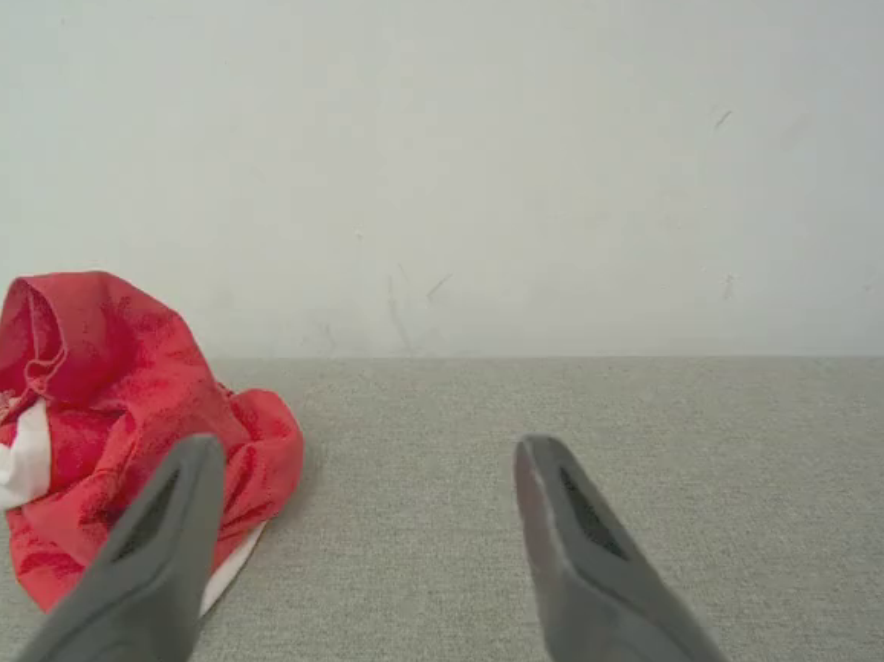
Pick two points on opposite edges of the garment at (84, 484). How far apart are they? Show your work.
True span ≈ 12.2 cm
Endpoints: (19, 577), (190, 334)
Span in pixels = sqrt((190 - 19)^2 + (577 - 334)^2) = 297 px
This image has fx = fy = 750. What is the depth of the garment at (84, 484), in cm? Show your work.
Depth = focal length * true span / span in pixels = 750 * 12.2 / 297 = 30.8 cm
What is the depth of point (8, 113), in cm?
55.7
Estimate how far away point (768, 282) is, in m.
0.583
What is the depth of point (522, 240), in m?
0.581
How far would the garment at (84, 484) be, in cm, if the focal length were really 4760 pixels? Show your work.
Depth = focal length * true span / span in pixels = 4760 * 12.2 / 297 = 195.5 cm
